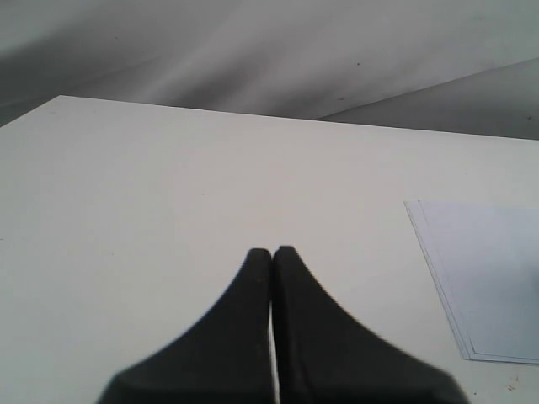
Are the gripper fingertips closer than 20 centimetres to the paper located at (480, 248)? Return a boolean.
False

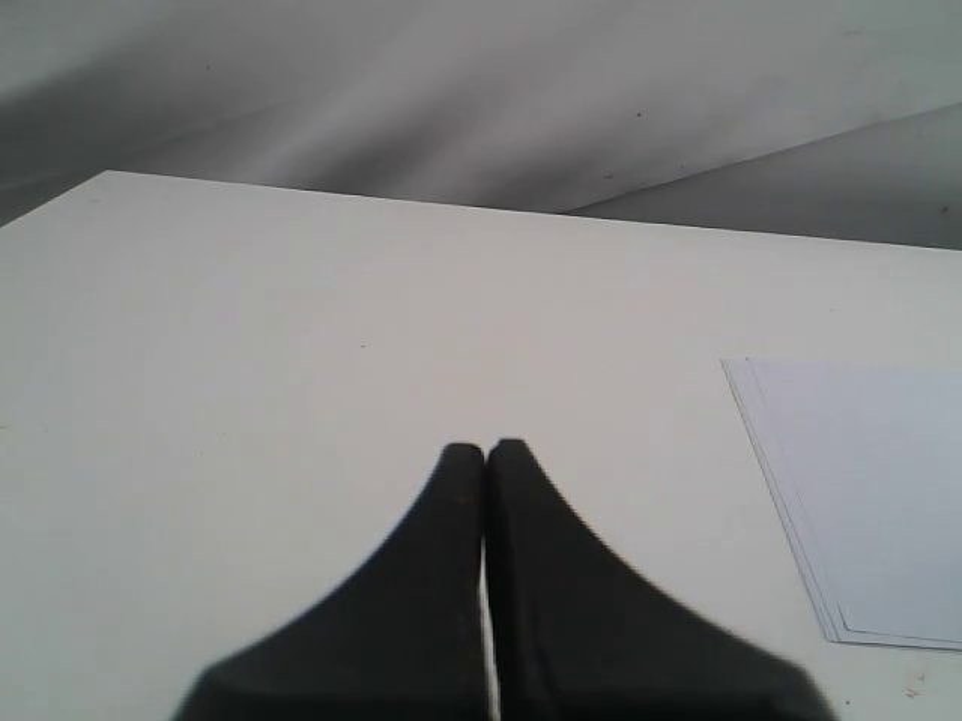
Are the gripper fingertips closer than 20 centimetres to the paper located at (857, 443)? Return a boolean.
False

